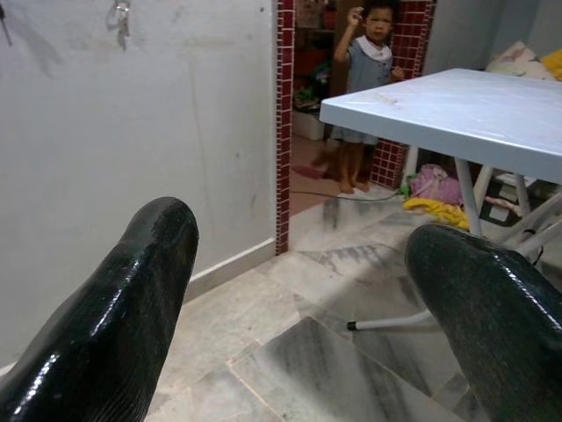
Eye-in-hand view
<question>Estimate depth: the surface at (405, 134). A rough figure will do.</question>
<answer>64 centimetres</answer>
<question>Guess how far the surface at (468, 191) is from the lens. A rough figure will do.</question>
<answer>76 centimetres</answer>
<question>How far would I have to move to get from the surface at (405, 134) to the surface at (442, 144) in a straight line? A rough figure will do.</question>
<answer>7 centimetres</answer>
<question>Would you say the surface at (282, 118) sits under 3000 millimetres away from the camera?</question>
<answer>Yes</answer>
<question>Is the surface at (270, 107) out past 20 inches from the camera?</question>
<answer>Yes</answer>
